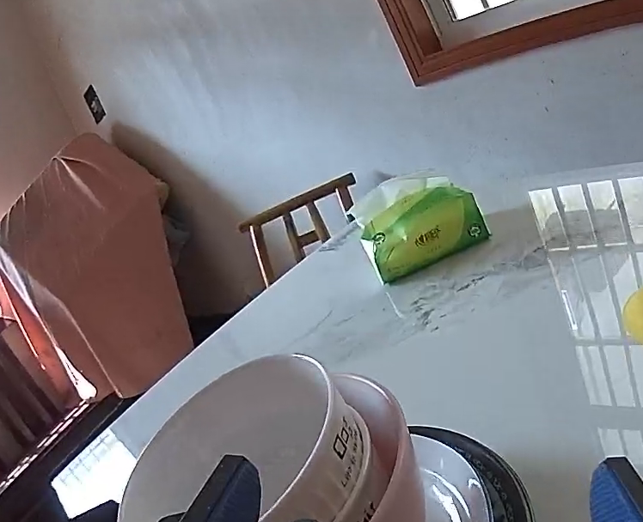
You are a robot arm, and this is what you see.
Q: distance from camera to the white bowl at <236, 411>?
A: 0.8 feet
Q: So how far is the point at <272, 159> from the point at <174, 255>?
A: 2.8 feet
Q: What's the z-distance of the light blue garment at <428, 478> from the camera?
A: not in view
